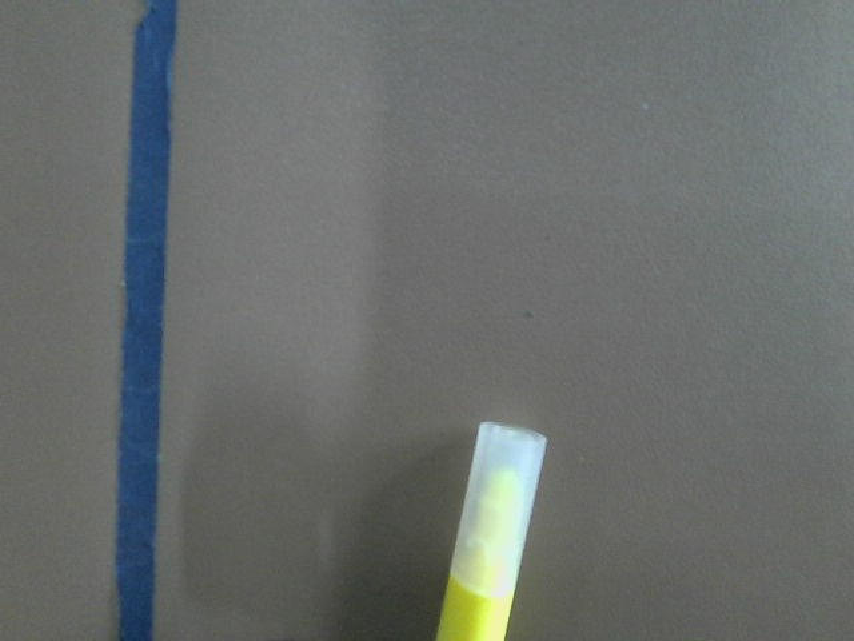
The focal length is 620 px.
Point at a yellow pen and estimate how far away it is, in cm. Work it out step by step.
Pixel: (509, 453)
Endpoints: (459, 529), (523, 543)
Size in the image = sqrt((523 - 459)^2 + (543 - 529)^2) = 66 px
Real size ≈ 1.5 cm
Depth = focal length * real size / size in the image = 620 * 1.5 / 66 = 14.1 cm
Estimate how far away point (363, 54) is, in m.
0.15
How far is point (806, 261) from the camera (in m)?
0.15
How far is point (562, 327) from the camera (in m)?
0.15
